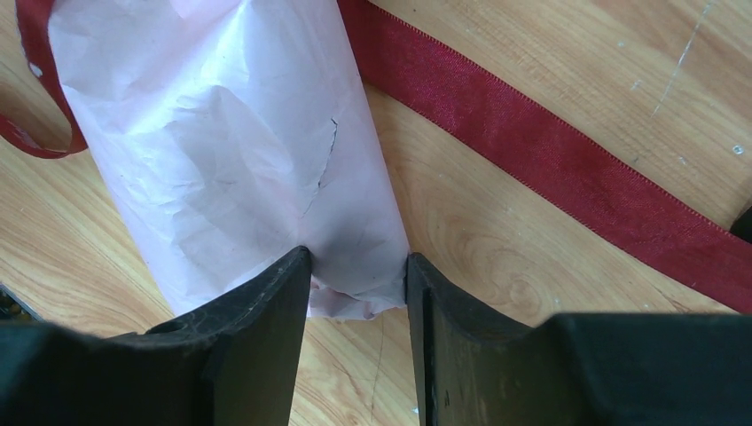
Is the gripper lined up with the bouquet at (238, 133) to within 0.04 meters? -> No.
